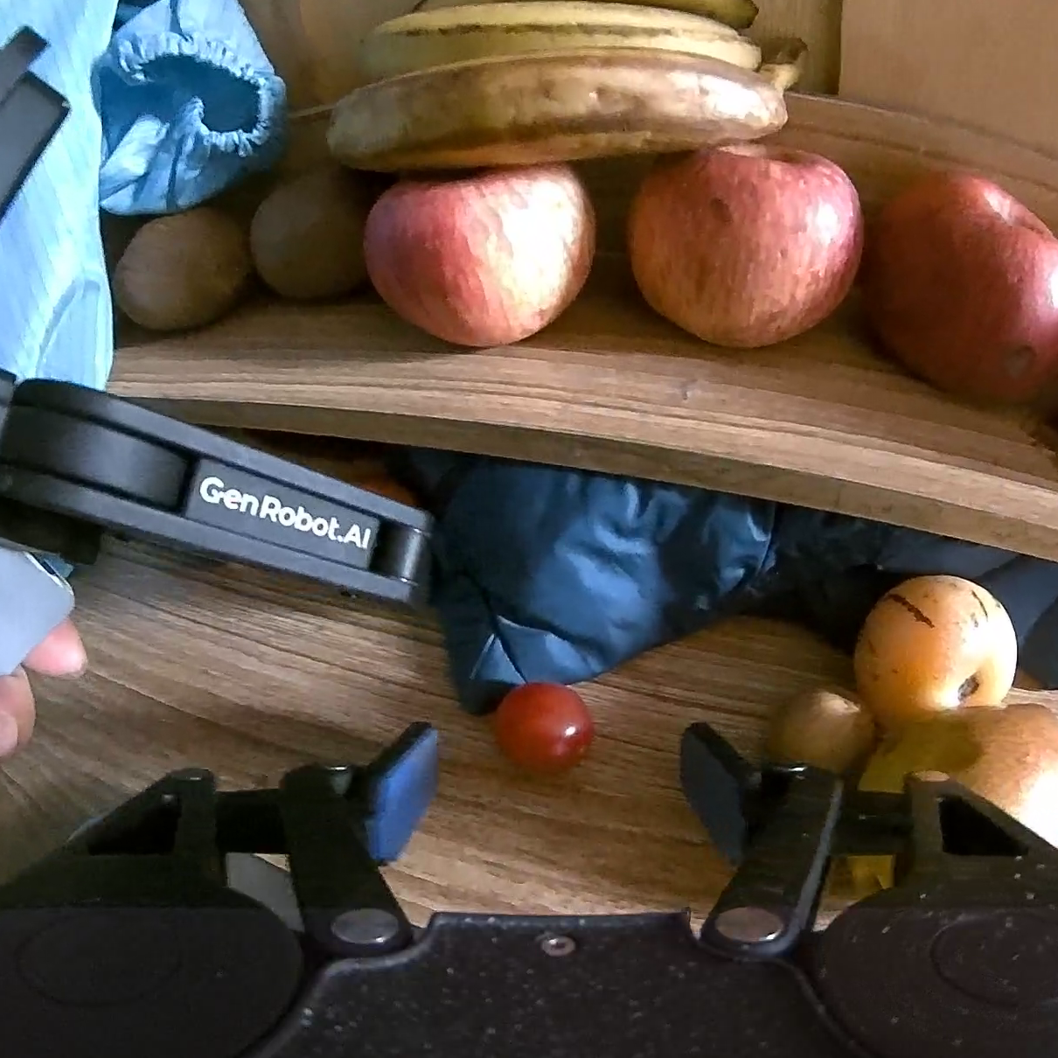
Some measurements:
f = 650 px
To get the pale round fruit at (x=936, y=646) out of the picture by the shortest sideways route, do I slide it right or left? right
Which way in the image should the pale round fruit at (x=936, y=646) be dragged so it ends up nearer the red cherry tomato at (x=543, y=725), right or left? left
